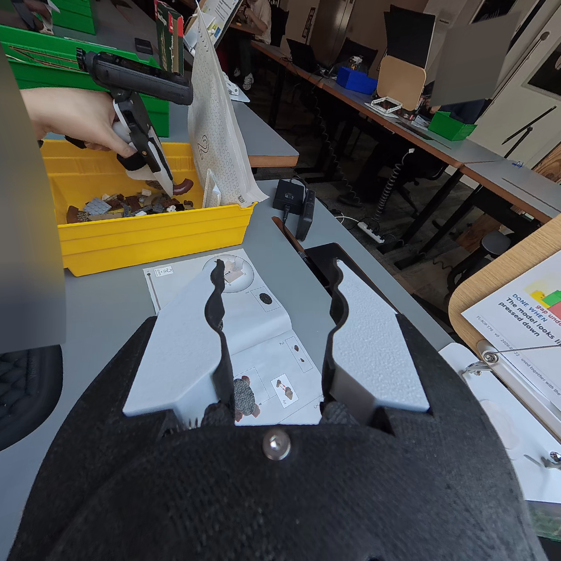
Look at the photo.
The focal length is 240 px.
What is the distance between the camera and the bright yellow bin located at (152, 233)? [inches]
I'd say 13.4 inches.
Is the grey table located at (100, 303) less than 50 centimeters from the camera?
yes
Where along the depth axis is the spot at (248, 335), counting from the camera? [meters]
About 0.340 meters from the camera.
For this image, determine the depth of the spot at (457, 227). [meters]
2.499 meters, roughly.
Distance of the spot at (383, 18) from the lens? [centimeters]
About 362.7 centimeters from the camera.
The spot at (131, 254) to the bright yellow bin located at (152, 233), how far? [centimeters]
I'd say 5.1 centimeters.
